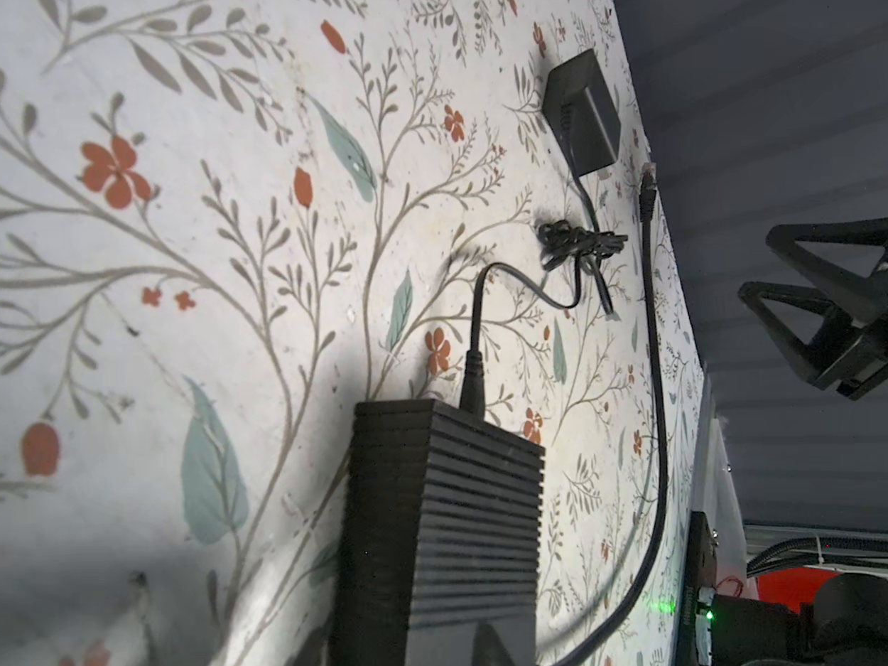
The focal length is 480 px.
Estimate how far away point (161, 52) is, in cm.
10.3
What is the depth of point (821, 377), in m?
0.337
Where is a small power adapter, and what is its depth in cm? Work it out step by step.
Pixel: (577, 109)
Edges: (549, 127), (612, 101)
Size in the image = sqrt((612 - 549)**2 + (127 - 101)**2) = 68 px
Real size ~ 3.8 cm
Depth = focal length * real size / size in the image = 480 * 3.8 / 68 = 26.8 cm
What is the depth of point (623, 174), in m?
0.380
